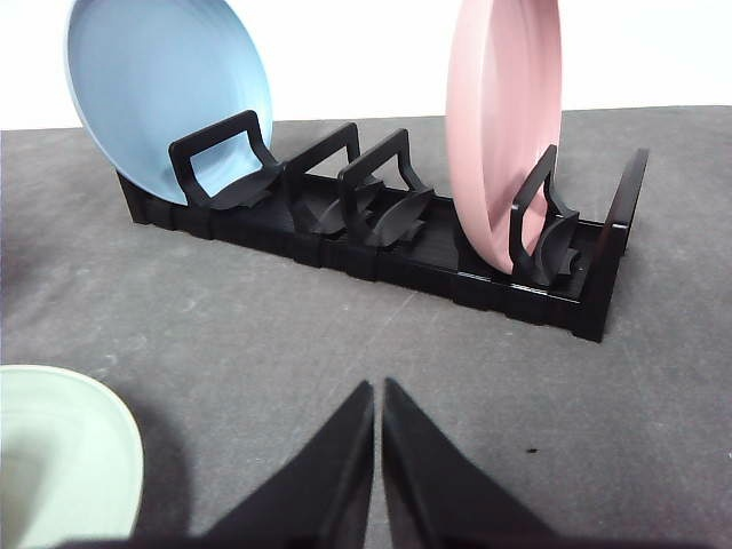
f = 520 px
Question: Estimate the distance from the camera to the spot at x=562, y=141.
Answer: 0.59 m

Question: Estimate the distance from the camera to the spot at x=206, y=410.
Answer: 0.28 m

Question: Estimate the distance from the camera to the spot at x=421, y=109.
Answer: 0.70 m

Question: Estimate the distance from the camera to the spot at x=491, y=145.
Answer: 0.35 m

